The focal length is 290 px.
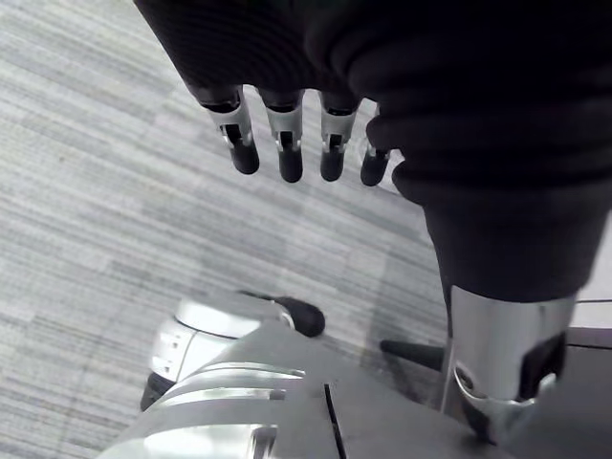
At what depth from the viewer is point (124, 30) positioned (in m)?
0.625

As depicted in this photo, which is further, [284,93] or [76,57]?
[76,57]

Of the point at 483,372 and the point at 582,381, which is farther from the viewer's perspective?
the point at 582,381

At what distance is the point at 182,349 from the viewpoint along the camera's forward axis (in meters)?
0.250

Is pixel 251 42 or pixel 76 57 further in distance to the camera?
pixel 76 57

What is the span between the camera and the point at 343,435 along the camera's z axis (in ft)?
0.267

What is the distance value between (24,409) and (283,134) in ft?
1.993

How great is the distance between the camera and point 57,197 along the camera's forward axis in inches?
20.42

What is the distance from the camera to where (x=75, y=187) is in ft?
1.738

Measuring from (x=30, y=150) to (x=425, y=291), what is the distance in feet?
2.768

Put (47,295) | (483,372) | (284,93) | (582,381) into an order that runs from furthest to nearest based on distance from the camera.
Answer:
(47,295) > (582,381) > (284,93) > (483,372)

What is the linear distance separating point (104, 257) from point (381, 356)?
22.42 inches

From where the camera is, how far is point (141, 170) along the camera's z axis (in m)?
0.569

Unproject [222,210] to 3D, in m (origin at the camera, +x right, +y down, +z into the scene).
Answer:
(-0.191, -0.058, 0.594)

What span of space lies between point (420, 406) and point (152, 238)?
57.9 centimetres

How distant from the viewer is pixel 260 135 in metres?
0.655

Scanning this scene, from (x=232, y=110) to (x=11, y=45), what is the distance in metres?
0.786

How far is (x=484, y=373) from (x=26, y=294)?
0.661 meters

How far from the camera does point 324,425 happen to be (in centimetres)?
8.8

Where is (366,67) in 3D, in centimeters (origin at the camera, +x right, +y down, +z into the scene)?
(1.0, -3.2, 5.4)

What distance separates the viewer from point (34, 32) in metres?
0.570

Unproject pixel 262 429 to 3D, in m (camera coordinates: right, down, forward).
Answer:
(-0.015, 0.055, 0.084)

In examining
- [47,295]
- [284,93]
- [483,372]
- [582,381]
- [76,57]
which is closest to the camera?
[483,372]
